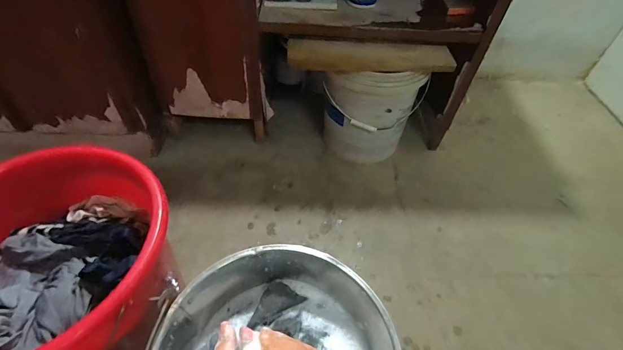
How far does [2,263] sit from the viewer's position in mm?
573

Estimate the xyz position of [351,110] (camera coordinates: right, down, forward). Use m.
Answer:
(0.106, -0.170, 0.887)

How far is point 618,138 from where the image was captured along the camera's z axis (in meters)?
1.169

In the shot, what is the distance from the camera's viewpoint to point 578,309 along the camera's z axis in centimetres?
78.3

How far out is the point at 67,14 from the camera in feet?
2.339

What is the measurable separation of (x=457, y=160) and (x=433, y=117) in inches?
6.68

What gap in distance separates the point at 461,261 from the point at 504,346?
0.203 m

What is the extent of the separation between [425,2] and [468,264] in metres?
0.686

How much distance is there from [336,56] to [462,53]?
32.9cm

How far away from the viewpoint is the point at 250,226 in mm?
898

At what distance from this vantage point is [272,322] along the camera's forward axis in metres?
0.568

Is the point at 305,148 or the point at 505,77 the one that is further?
the point at 505,77

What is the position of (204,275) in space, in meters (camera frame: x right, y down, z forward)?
(-0.165, 0.154, 0.519)

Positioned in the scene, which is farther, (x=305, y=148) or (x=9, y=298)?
(x=305, y=148)

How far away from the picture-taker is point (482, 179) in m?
1.030

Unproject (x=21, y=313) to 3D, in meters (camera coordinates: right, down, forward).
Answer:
(-0.425, 0.203, 0.493)

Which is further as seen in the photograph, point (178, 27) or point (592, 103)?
point (592, 103)

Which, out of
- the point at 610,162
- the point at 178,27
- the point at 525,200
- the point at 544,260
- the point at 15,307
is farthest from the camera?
the point at 610,162

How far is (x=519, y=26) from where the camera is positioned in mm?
1184

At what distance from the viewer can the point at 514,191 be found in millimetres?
1008

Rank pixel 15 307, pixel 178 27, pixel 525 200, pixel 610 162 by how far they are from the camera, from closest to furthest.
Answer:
pixel 15 307 → pixel 178 27 → pixel 525 200 → pixel 610 162

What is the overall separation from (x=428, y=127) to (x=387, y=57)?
33.6 centimetres

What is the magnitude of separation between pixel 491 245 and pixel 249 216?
2.170 ft
